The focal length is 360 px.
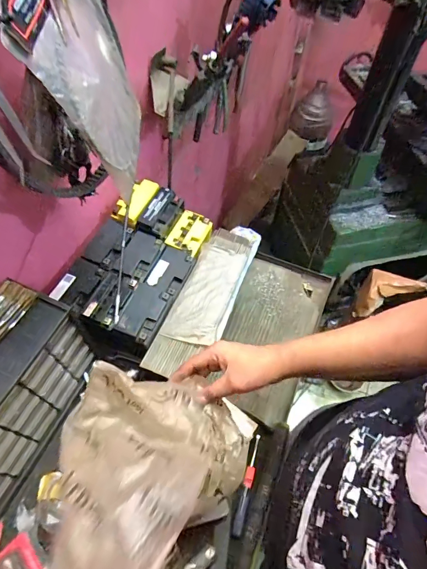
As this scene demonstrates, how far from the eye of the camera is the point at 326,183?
3.889ft

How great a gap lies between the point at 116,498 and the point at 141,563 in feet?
0.189

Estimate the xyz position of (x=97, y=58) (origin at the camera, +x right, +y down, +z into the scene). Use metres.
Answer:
(-0.137, -0.267, 0.423)

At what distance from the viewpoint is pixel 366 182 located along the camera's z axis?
1182 mm

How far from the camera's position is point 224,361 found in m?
0.466

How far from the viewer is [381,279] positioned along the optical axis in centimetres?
118.1

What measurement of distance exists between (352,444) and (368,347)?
156 mm

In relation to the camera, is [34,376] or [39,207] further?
[39,207]

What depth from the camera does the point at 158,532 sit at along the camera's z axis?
11.76 inches

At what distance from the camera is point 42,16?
1.141 ft

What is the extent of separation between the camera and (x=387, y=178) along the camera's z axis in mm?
1171

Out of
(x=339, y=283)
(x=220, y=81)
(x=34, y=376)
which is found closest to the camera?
(x=34, y=376)

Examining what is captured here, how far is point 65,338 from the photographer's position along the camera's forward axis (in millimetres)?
562

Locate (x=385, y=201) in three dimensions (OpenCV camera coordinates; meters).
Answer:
(0.568, -0.275, 1.186)

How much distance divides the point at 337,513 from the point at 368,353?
0.202m

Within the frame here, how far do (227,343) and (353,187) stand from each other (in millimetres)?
919

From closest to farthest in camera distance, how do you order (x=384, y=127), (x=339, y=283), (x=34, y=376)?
(x=34, y=376) < (x=384, y=127) < (x=339, y=283)

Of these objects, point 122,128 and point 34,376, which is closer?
point 122,128

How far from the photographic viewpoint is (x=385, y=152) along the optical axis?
1119 mm

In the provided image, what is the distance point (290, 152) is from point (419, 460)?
1.664 m

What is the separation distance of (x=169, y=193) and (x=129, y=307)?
0.922 feet

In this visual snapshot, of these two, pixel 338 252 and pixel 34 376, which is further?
pixel 338 252

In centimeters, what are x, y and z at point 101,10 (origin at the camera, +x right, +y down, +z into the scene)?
(-14.4, -35.2, 46.2)
